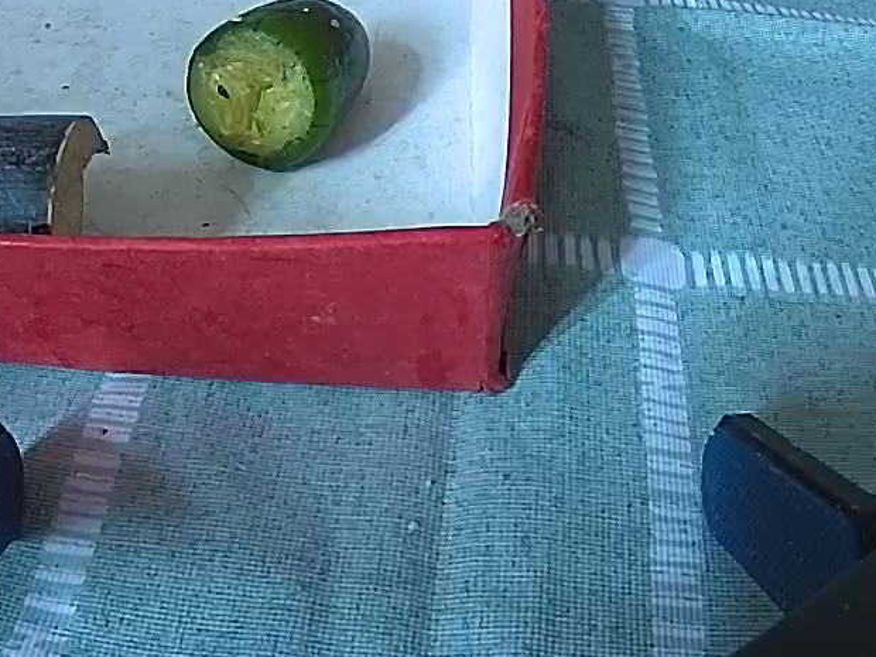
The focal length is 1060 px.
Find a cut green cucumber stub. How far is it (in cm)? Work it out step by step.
Position in the image: (281, 84)
Opposite edges: (205, 35), (347, 115)
Size in the image = sqrt((347 - 205)^2 + (115 - 35)^2) = 163 px
Actual size ≈ 3.2 cm
Distance from the camera = focal length * actual size / size in the image = 1060 * 3.2 / 163 = 20.8 cm
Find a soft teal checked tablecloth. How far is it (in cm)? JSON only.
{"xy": [872, 115], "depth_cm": 23.0}
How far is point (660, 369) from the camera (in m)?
0.171
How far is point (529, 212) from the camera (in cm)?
15.1
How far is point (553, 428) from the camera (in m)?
0.161
